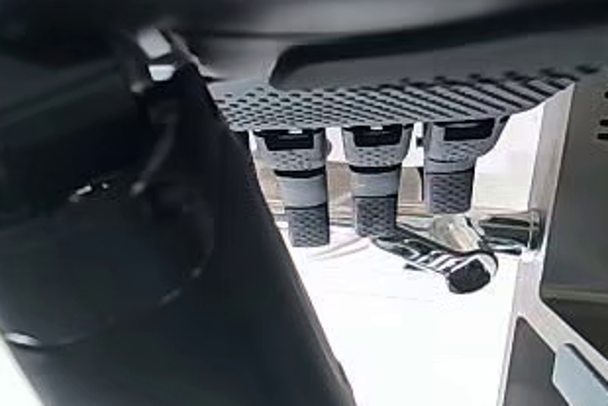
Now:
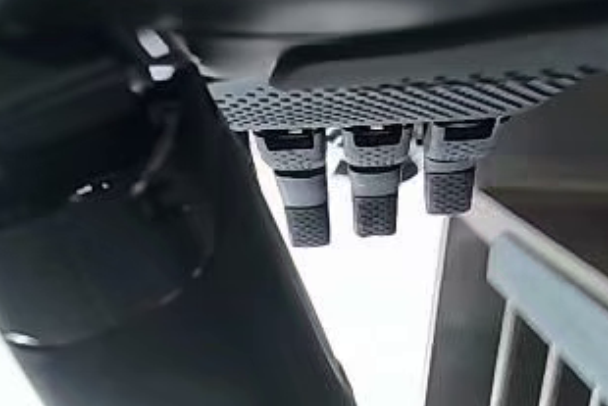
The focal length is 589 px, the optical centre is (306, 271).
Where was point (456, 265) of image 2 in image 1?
[522, 367]
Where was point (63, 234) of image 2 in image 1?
on the gripper
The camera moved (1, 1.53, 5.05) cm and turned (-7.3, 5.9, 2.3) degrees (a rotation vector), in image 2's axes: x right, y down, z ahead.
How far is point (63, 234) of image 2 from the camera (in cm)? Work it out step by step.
Same point in image 1: it moves with the camera, so can't triangulate
Depth by eye ≈ 5.2 cm
